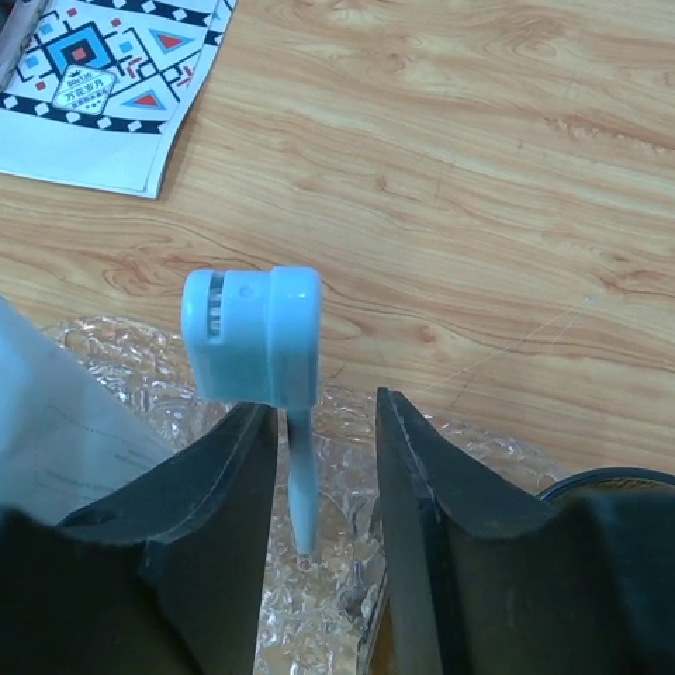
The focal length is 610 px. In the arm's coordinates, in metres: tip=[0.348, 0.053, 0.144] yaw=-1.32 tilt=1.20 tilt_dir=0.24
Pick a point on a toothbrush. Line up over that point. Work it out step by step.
Toothbrush: pixel (251, 331)
Going straight down, the gripper lands at: (303, 407)
Gap right in the image ≈ -0.007 m
Gap up in the image ≈ -0.001 m
Image right, in the arm's axes = (cos(yaw), sin(yaw)) = (cos(-1.32), sin(-1.32)) = (0.248, -0.969)
Image up, in the arm's axes = (-sin(yaw), cos(yaw)) = (0.969, 0.248)
Move = gap right × image right + gap up × image up = -0.007 × (0.248, -0.969) + (-0.001) × (0.969, 0.248) = (-0.003, 0.007) m
Target = tip + move = (0.348, 0.053) + (-0.003, 0.007) = (0.345, 0.060) m
Length of the move = √((-0.003)² + 0.007²) = 0.008 m
Lined up already (within 0.02 m)? 0.008 < 0.02, so yes
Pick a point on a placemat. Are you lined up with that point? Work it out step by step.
Placemat: pixel (90, 85)
Going straight down, the gripper lands at: (303, 407)
Gap right in the image ≈ -0.122 m
Gap up in the image ≈ 0.203 m
Image right, in the arm's axes = (cos(yaw), sin(yaw)) = (cos(-1.32), sin(-1.32)) = (0.248, -0.969)
Image up, in the arm's axes = (-sin(yaw), cos(yaw)) = (0.969, 0.248)
Move = gap right × image right + gap up × image up = -0.122 × (0.248, -0.969) + 0.203 × (0.969, 0.248) = (0.166, 0.169) m
Target = tip + move = (0.348, 0.053) + (0.166, 0.169) = (0.514, 0.222) m
Length of the move = √(0.166² + 0.169²) = 0.237 m
Lined up (within 0.02 m)? 0.237 ≥ 0.02, so no
